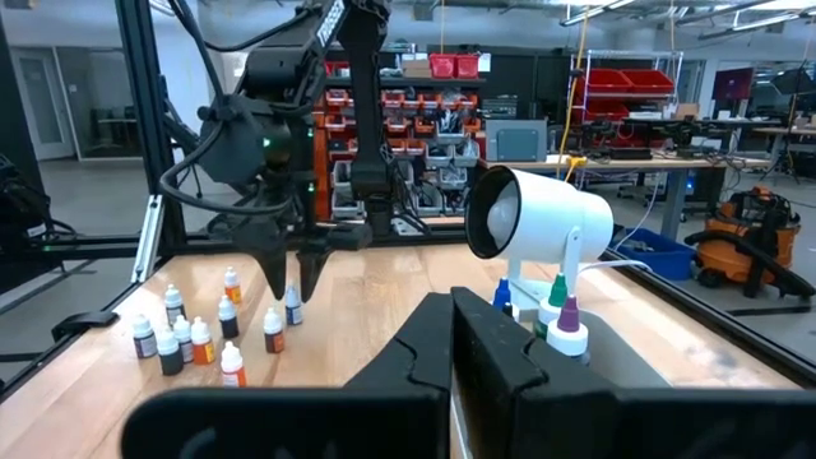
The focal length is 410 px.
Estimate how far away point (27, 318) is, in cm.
219.5
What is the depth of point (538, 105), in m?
4.82
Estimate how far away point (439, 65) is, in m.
2.23
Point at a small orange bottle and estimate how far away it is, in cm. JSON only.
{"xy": [199, 330], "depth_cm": 40.8}
